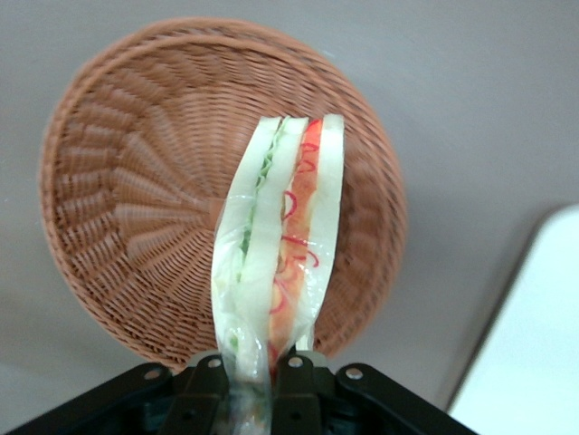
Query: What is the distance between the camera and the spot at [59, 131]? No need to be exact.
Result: 26 cm.
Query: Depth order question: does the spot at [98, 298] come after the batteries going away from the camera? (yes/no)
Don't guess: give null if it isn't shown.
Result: null
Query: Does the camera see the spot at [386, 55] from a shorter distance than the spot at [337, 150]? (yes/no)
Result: No.
